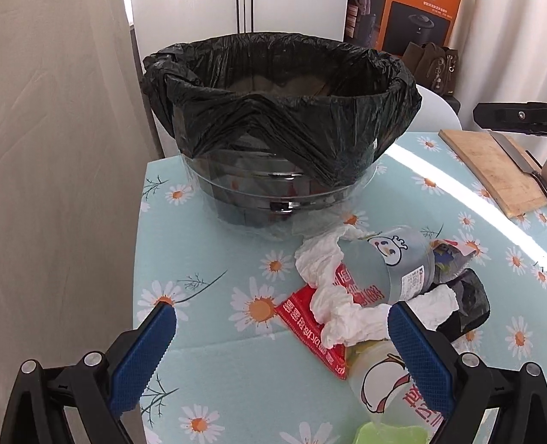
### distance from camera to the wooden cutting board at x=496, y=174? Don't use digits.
Thirty-nine centimetres

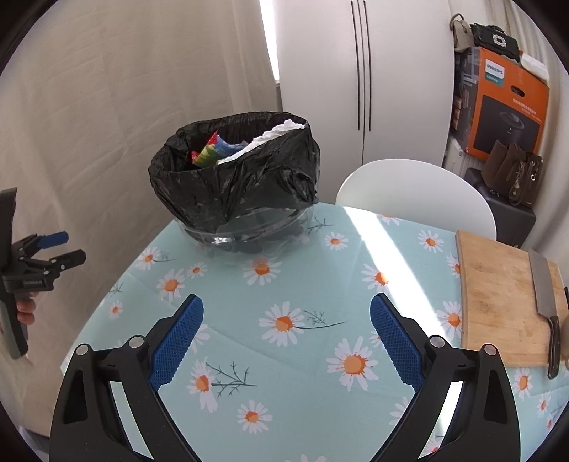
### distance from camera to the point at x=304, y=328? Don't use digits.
Twenty-six centimetres

